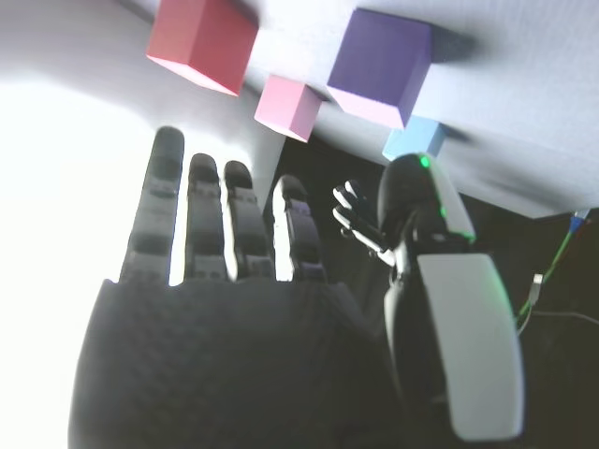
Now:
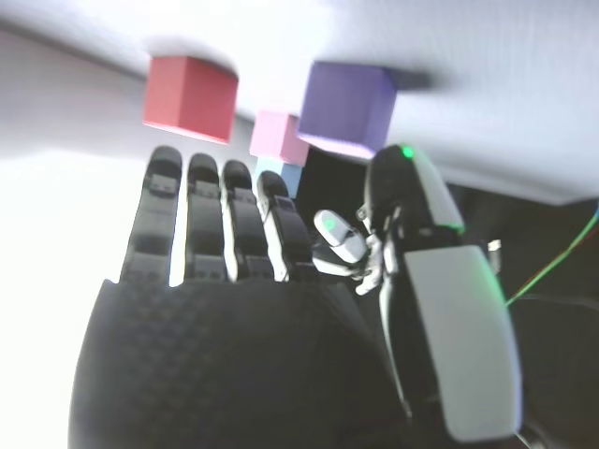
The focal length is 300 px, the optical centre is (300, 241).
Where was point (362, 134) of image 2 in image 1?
[398, 96]
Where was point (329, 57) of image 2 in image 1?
[376, 5]
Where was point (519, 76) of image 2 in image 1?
[573, 54]
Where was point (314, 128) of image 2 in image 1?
[346, 83]
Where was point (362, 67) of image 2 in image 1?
[408, 22]
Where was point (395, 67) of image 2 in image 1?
[442, 28]
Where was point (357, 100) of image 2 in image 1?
[398, 57]
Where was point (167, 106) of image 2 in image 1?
[178, 41]
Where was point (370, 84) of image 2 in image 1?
[414, 42]
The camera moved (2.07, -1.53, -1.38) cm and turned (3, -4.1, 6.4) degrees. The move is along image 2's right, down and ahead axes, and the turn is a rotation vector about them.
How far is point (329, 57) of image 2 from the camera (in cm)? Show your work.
Match in image 1: (376, 5)
Lens distortion: too large to triangulate
Estimated depth ≈ 17.5 cm
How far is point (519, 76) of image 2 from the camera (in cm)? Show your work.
Match in image 1: (573, 54)
Lens distortion: too large to triangulate
Estimated depth ≈ 14.3 cm
